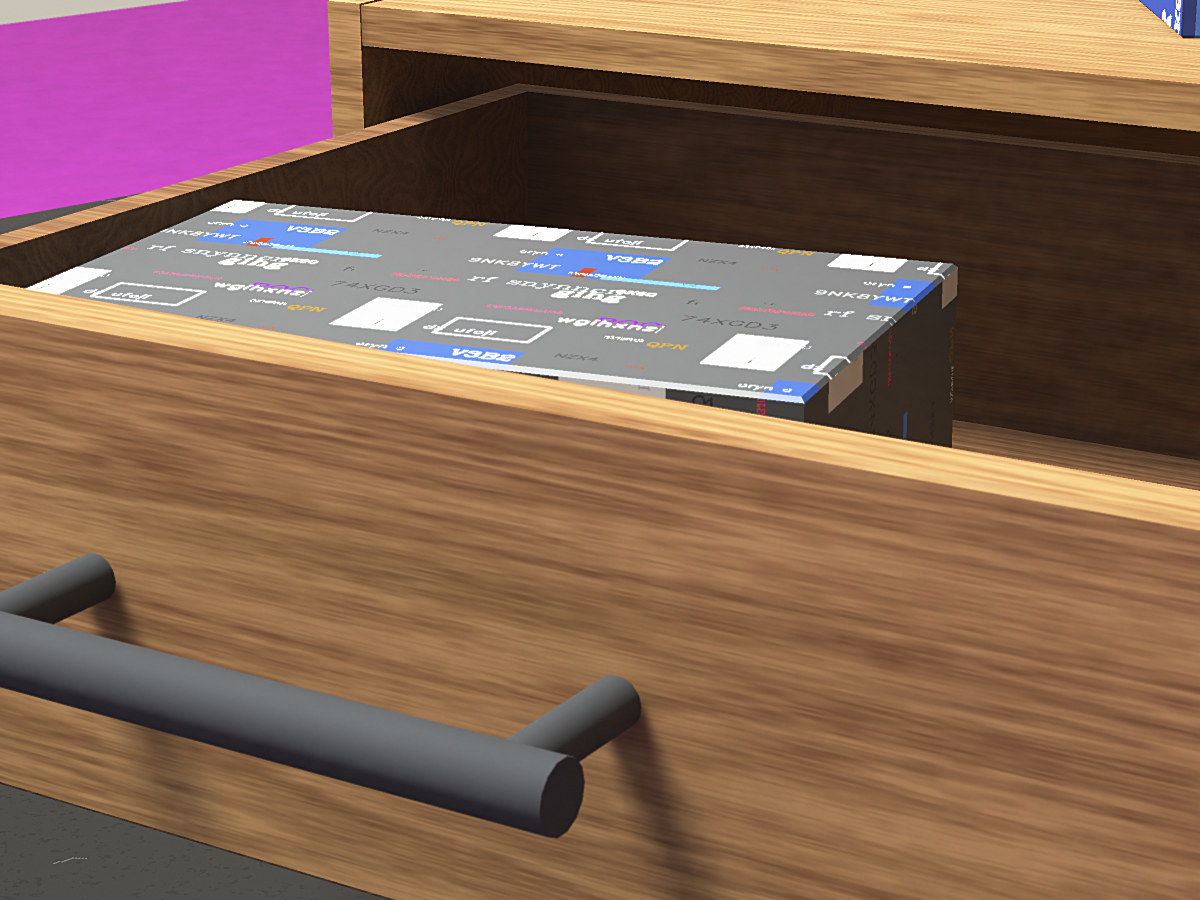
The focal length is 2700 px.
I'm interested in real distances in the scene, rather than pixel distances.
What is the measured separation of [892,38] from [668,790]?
25.4cm

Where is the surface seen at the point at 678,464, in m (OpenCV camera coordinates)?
(0.011, 0.002, 0.363)

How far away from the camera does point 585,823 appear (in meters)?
0.39

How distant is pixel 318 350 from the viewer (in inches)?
15.72

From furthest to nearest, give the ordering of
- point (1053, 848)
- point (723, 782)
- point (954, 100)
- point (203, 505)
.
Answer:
point (954, 100)
point (203, 505)
point (723, 782)
point (1053, 848)

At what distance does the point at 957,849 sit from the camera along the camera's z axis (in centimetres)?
35.6

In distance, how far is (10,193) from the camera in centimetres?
447.8

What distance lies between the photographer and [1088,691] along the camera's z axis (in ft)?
1.11

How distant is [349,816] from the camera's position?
413 mm

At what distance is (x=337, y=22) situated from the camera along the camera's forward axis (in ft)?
2.10

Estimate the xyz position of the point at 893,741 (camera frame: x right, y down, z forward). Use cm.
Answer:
(3.9, 3.8, 35.7)

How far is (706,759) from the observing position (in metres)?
0.37

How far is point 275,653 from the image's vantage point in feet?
1.35

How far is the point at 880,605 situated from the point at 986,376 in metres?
0.28

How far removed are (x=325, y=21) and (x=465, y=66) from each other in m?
5.55

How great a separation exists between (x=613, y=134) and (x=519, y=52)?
0.06 m

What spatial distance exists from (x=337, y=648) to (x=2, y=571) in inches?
2.68

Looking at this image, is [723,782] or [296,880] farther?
[296,880]

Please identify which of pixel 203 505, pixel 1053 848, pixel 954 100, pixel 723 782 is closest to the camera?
pixel 1053 848

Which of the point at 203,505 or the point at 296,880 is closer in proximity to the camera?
the point at 203,505

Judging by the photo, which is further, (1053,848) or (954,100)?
(954,100)

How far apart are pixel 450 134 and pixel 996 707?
333 millimetres

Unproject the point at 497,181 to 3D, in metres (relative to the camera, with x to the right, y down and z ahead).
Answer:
(-0.025, -0.067, 0.670)
